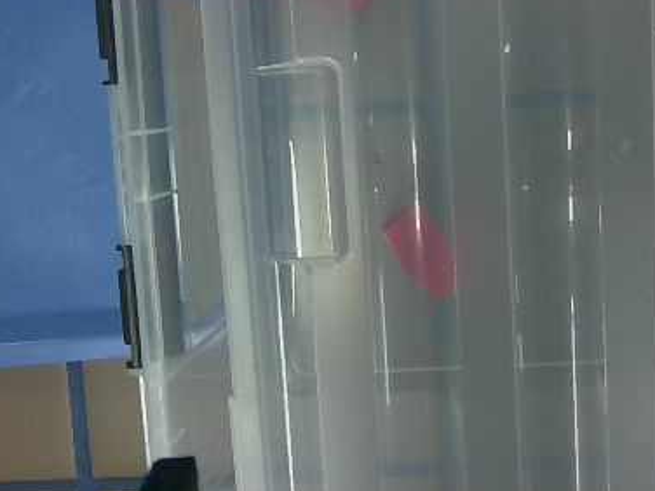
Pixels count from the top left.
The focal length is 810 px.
Estimate, in the real 3D scene, the distance from the spot at (86,281) to the spot at (94,467).
a) 13 centimetres
b) 26 centimetres
-> a
what is distance of the spot at (63,145) to the camera
a) 51 centimetres
b) 27 centimetres
-> a
Can you tell if the spot at (150,209) is closer to the camera than the spot at (86,281)?
a) Yes
b) No
-> a
How far into the scene is the spot at (81,7), counting from the camera?
a) 49 centimetres
b) 95 centimetres
-> a
Where along the depth axis is the spot at (28,147), counting from the camera?
a) 51 centimetres
b) 117 centimetres
c) 77 centimetres
d) 178 centimetres
-> a
